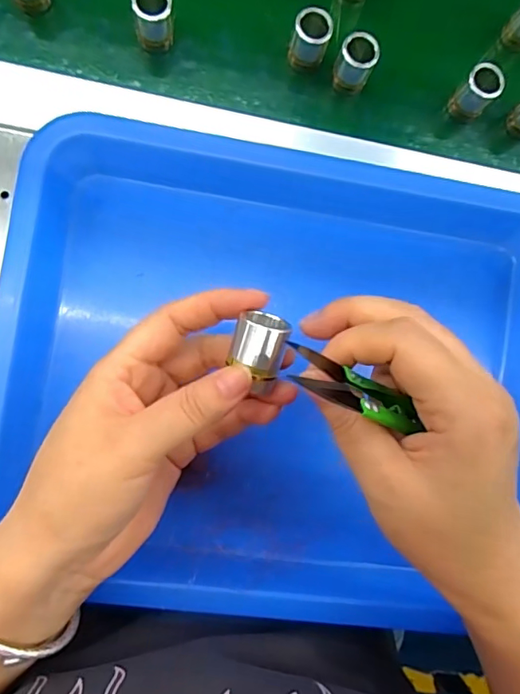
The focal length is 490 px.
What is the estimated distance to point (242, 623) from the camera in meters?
0.278

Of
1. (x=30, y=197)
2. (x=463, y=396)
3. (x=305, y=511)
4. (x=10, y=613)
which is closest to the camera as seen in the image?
(x=463, y=396)

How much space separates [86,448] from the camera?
0.186 metres

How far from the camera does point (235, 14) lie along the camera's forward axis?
1.061ft

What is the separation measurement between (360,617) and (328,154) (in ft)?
0.953

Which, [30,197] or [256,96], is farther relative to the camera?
[256,96]

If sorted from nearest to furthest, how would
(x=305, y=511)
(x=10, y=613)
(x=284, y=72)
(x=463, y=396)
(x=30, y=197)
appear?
1. (x=463, y=396)
2. (x=10, y=613)
3. (x=30, y=197)
4. (x=305, y=511)
5. (x=284, y=72)

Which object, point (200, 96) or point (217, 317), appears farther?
point (200, 96)

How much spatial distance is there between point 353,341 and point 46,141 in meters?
0.203

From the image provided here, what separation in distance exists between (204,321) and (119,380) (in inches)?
1.72

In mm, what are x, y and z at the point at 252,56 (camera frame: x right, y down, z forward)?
(-5, -191, 322)

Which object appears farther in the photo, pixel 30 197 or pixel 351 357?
pixel 30 197

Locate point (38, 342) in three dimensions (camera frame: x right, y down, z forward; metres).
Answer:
(-0.124, -0.002, 0.276)

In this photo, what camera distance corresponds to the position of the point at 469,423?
0.551 feet

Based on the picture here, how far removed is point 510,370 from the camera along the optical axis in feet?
1.033

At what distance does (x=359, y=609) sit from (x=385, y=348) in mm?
181

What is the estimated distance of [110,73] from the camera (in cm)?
31.1

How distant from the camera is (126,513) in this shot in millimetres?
192

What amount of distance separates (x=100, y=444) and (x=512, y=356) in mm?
259

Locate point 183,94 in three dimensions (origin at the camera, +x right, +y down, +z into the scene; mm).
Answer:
(-49, -162, 316)

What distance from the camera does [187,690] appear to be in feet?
0.677

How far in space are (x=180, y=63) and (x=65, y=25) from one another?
0.076 metres

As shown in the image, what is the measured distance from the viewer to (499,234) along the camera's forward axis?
0.317 meters
